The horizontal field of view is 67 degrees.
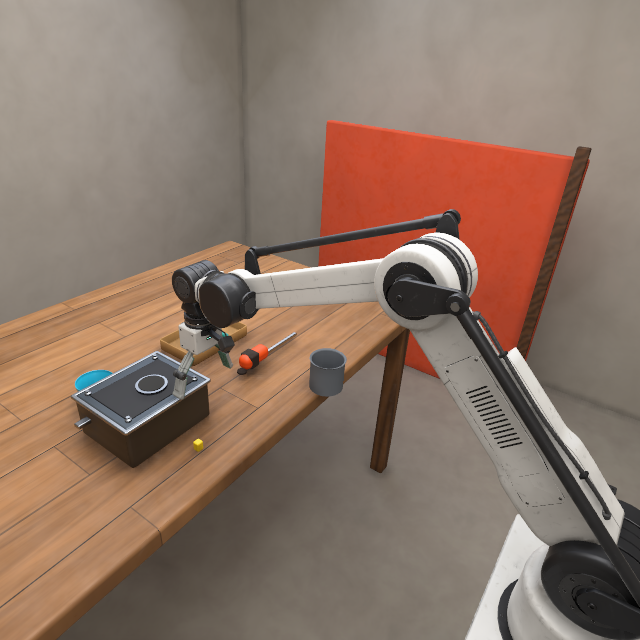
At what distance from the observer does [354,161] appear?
249.4cm

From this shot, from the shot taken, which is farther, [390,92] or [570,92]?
[390,92]

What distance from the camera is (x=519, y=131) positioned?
2300 millimetres

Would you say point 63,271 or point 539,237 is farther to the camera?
point 63,271

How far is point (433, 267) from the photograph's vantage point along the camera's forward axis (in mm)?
591

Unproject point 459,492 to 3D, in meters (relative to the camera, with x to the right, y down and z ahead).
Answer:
(0.581, 0.718, 2.020)

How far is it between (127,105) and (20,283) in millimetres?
1050

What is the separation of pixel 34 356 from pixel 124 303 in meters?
0.35

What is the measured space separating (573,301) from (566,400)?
550mm

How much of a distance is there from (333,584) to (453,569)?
433 mm

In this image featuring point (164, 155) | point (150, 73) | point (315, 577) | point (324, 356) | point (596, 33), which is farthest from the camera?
point (164, 155)

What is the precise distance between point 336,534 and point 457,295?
59.88 inches

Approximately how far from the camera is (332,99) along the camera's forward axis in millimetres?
2788

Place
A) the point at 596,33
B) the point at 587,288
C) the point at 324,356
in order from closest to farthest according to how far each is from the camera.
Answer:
the point at 324,356 → the point at 596,33 → the point at 587,288

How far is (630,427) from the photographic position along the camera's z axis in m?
2.44

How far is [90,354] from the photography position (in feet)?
4.45

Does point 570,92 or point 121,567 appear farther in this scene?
point 570,92

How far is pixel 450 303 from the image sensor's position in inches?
21.66

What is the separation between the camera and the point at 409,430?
233.3cm

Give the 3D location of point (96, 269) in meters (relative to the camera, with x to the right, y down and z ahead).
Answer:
(-1.230, -0.278, 2.670)

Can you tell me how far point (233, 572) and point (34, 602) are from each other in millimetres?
1004

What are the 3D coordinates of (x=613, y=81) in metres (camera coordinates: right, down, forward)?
(1.226, -0.996, 2.028)

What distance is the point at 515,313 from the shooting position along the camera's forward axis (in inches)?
91.04
